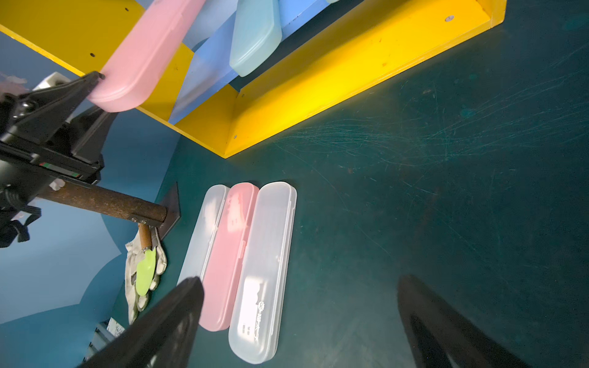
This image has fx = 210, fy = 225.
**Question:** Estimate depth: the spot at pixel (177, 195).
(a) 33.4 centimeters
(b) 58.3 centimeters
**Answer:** b

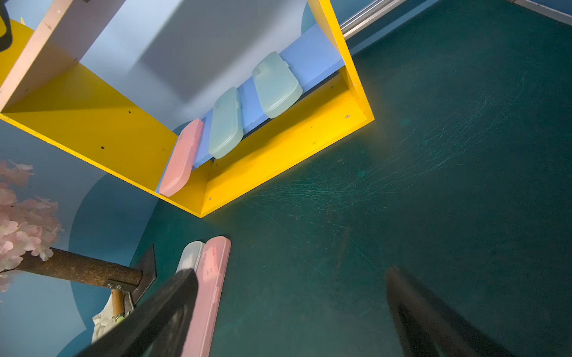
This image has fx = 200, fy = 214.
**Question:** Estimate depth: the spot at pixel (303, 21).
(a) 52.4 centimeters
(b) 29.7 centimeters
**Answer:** a

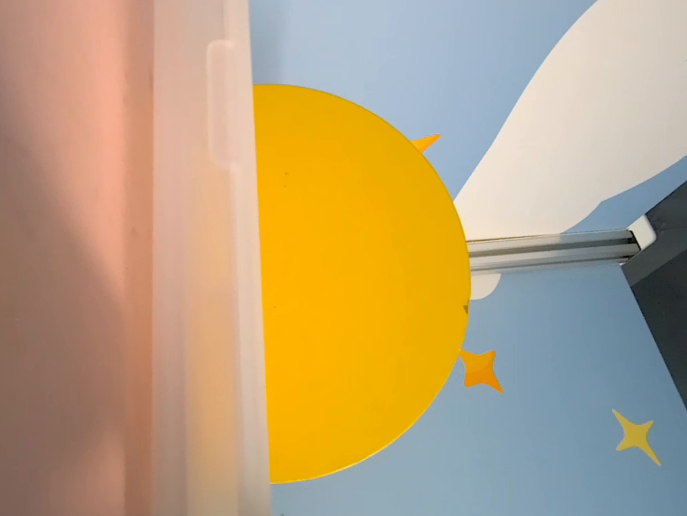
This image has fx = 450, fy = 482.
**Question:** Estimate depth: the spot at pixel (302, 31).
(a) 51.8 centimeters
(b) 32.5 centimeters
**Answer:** b

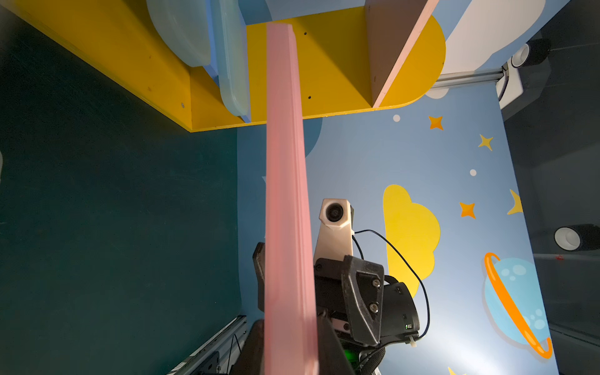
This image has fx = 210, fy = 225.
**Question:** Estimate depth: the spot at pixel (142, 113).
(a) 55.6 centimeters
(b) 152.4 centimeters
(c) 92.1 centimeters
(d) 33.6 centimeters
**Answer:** d

